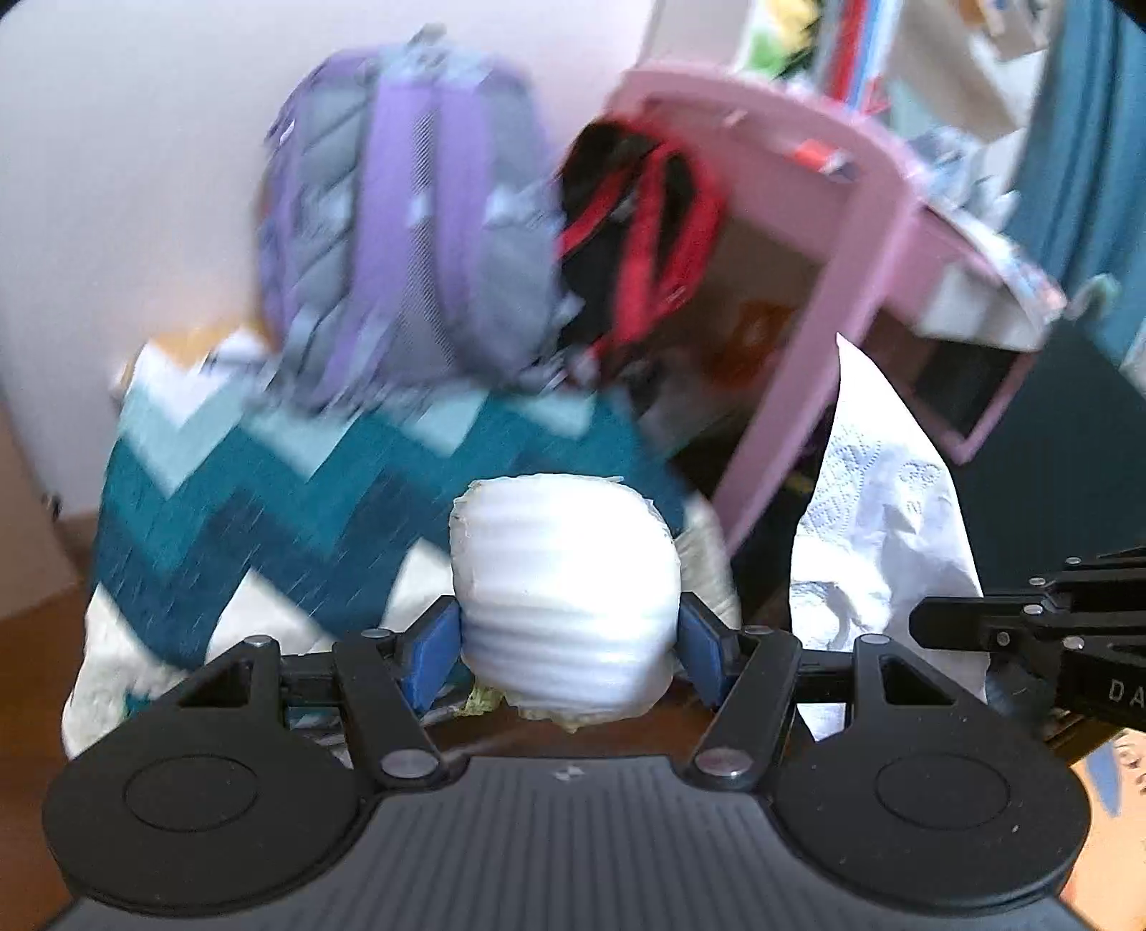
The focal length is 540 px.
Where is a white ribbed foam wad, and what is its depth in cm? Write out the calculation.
Pixel: (565, 581)
Opposite edges: (462, 610), (681, 590)
Size in pixels = √((681 - 462)² + (610 - 590)²) = 220 px
Real size ≈ 5.4 cm
Depth = focal length × real size / size in pixels = 540 × 5.4 / 220 = 13.3 cm
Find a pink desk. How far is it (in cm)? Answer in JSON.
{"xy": [809, 237], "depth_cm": 46.4}
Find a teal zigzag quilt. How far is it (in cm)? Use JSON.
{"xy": [237, 501], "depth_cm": 40.4}
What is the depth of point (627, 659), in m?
0.119
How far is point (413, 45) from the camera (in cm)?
43.7
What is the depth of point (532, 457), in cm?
53.9
